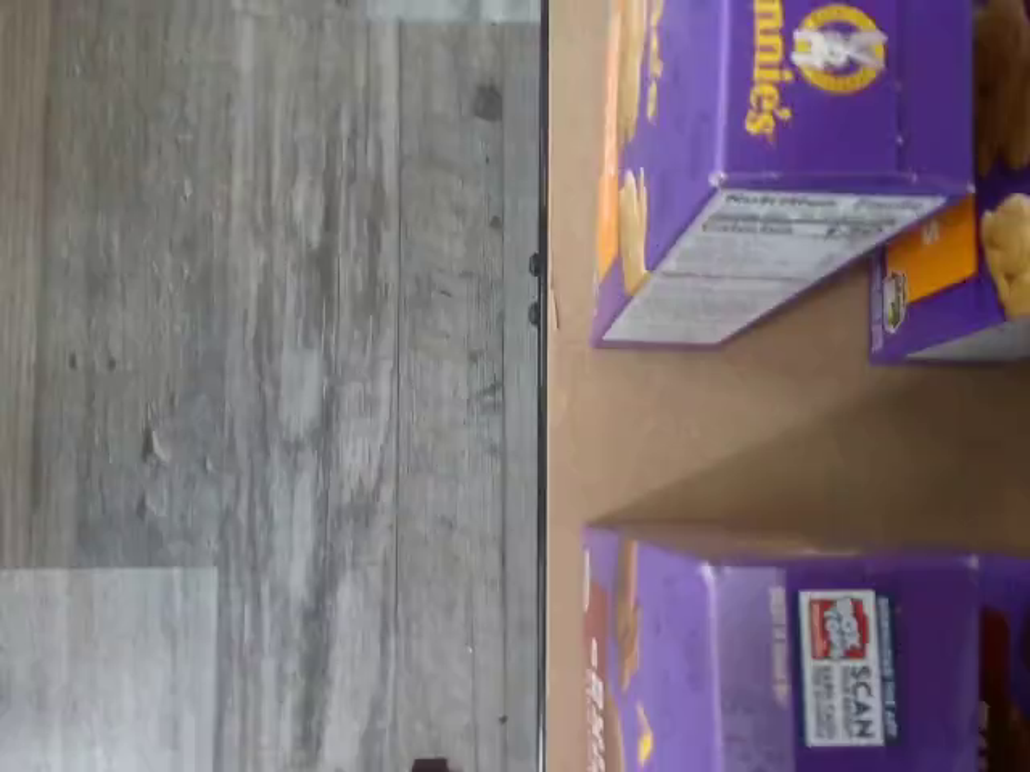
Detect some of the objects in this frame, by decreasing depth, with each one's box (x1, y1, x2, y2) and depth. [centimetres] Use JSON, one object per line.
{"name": "purple snack box", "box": [871, 0, 1030, 363], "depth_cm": 30.1}
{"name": "purple snack box", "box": [592, 0, 974, 346], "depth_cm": 17.1}
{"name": "purple snack box", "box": [584, 529, 982, 772], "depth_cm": 16.0}

